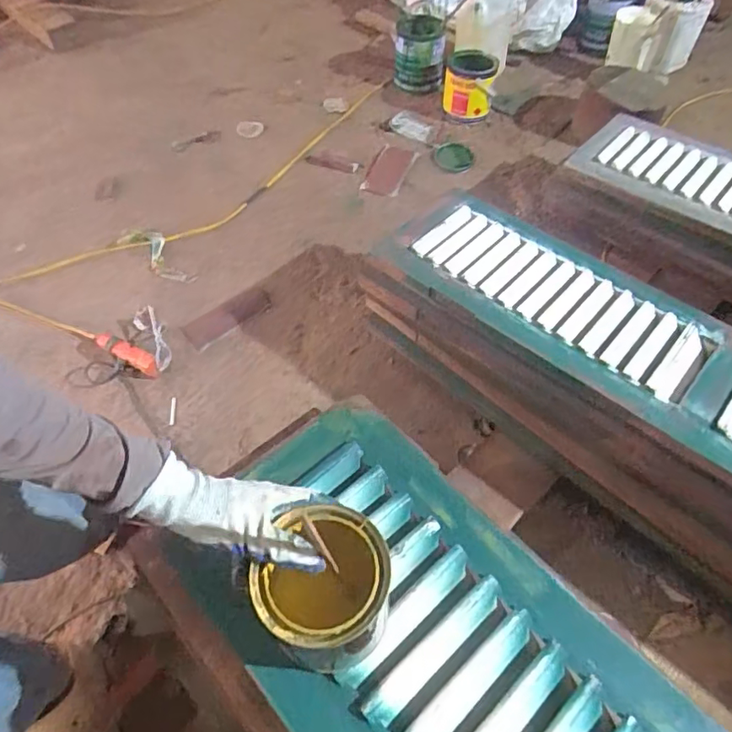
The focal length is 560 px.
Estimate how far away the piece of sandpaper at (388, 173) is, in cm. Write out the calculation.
Opposite edges: (401, 147), (374, 195)
True size ~ 16.3 cm
Size in the image = sqrt((401 - 374)**2 + (195 - 147)**2) = 55 px
Depth = focal length * true size / size in the image = 560 * 16.3 / 55 = 166.0 cm
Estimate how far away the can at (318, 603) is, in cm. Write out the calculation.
Opposite edges: (324, 501), (324, 674)
True size ~ 15.3 cm
Size in the image = 674 - 501 = 173 px
Depth = focal length * true size / size in the image = 560 * 15.3 / 173 = 49.5 cm
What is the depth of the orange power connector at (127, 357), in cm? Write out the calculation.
Opposite edges: (95, 335), (158, 371)
True size ~ 15.8 cm
Size in the image = sqrt((158 - 95)**2 + (371 - 335)**2) = 73 px
Depth = focal length * true size / size in the image = 560 * 15.8 / 73 = 121.2 cm
